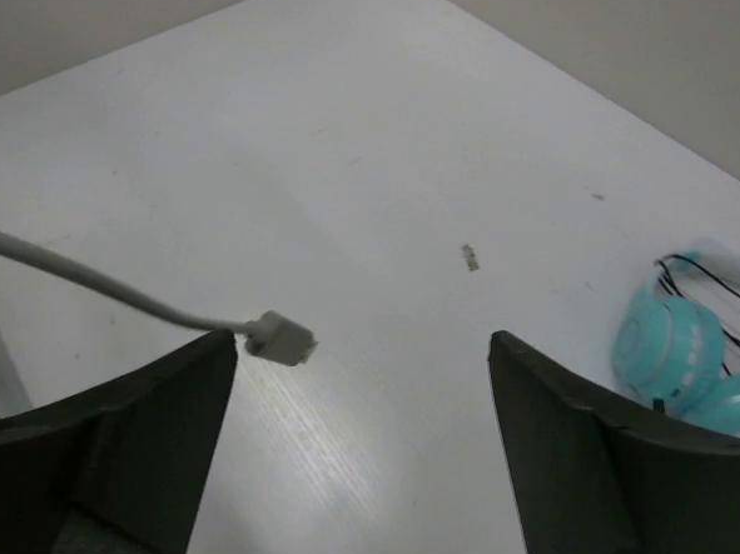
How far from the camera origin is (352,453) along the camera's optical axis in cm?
38.0

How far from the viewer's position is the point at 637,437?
6.8 centimetres

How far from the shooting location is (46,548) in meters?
0.069

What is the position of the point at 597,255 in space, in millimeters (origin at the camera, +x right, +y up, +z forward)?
(224, 21, 477)

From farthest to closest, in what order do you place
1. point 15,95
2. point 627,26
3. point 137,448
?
point 15,95
point 627,26
point 137,448

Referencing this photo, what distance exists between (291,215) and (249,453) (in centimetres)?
23.6

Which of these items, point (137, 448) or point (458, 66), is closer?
point (137, 448)

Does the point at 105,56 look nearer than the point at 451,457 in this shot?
No

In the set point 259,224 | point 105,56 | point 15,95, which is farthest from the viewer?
point 105,56

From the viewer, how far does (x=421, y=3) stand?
719 mm

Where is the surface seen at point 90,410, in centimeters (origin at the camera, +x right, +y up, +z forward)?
(-4.8, -2.3, 8.4)

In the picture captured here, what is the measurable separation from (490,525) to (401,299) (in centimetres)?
19.8

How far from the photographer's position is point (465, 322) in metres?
0.440

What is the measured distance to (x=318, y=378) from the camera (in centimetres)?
41.3

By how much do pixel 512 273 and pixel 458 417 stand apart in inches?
5.99

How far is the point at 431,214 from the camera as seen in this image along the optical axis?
19.94 inches

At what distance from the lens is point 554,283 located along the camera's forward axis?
0.461 meters

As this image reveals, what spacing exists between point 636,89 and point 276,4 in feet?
1.670

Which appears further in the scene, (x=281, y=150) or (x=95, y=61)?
(x=95, y=61)

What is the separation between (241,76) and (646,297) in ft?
1.745

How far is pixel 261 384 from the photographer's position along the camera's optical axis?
41.1cm

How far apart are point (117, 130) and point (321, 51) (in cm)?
27.6

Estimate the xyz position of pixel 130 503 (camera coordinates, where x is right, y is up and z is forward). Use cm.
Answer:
(-4.3, -4.1, 8.9)
